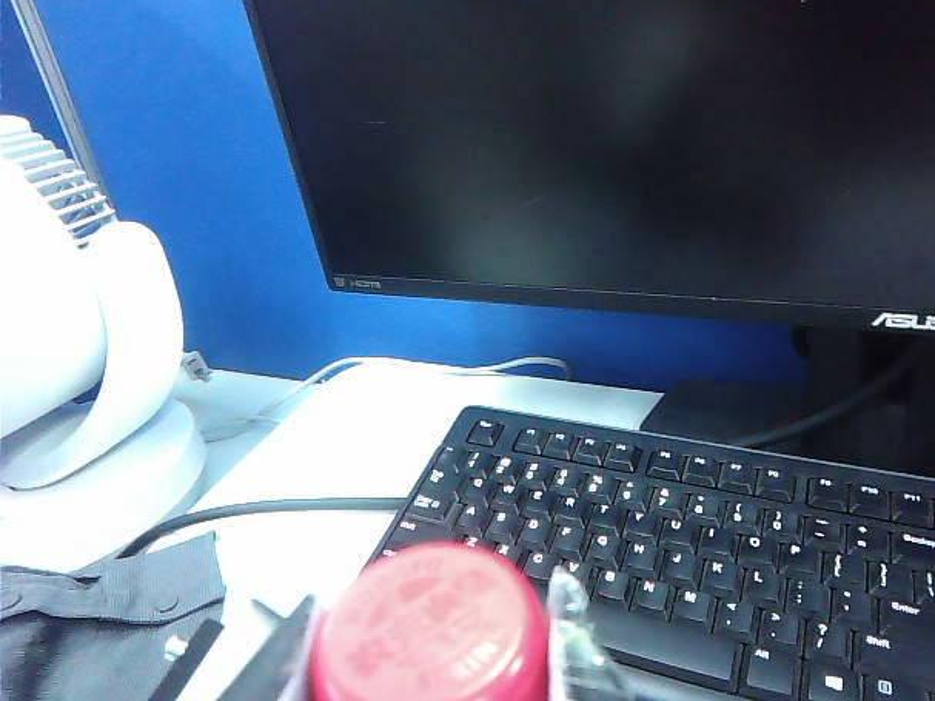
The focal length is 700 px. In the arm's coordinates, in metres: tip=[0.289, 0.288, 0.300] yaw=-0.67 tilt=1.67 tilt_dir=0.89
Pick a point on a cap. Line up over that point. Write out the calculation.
Cap: at (428, 621)
Spot straight below the gripper: (437, 604)
Error right in the picture ~ 0.000 m
Error up in the picture ~ -0.003 m
Picture right, in the arm's axes = (cos(yaw), sin(yaw)) = (cos(-0.67), sin(-0.67)) = (0.784, -0.621)
Picture up, in the arm's axes = (-sin(yaw), cos(yaw)) = (0.621, 0.784)
Move = error right * picture right + error up * picture up = 0.000 * (0.784, -0.621) + (-0.003) * (0.621, 0.784) = (-0.002, -0.002) m
Target = tip + move = (0.289, 0.288) + (-0.002, -0.002) = (0.287, 0.286) m
Distance to move = sqrt((-0.002)**2 + (-0.002)**2) = 0.003 m
Lined up to begin with (within 0.02 m)? 0.003 < 0.02, so yes
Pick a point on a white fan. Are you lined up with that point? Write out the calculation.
White fan: at (79, 348)
Spot straight below the gripper: (437, 604)
Error right in the picture ~ -0.289 m
Error up in the picture ~ 0.328 m
Picture right, in the arm's axes = (cos(yaw), sin(yaw)) = (cos(-0.67), sin(-0.67)) = (0.784, -0.621)
Picture up, in the arm's axes = (-sin(yaw), cos(yaw)) = (0.621, 0.784)
Move = error right * picture right + error up * picture up = -0.289 * (0.784, -0.621) + 0.328 * (0.621, 0.784) = (-0.023, 0.437) m
Target = tip + move = (0.289, 0.288) + (-0.023, 0.437) = (0.266, 0.725) m
Distance to move = sqrt((-0.023)**2 + 0.437**2) = 0.438 m
Lined up (within 0.02 m)? 0.438 >= 0.02, so no
